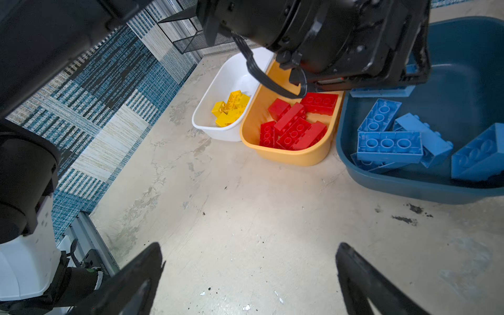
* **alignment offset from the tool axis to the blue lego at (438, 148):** Right by 9 inches, then up by 0 inches.
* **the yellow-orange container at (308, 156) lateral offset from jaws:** Right by 3 inches.
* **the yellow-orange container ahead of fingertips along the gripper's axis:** 7 inches.
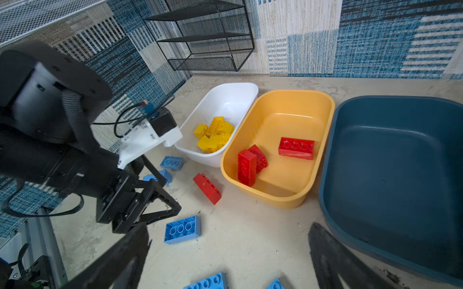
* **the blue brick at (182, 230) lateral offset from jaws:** Left by 3 inches.
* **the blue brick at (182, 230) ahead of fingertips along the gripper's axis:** 5 inches.
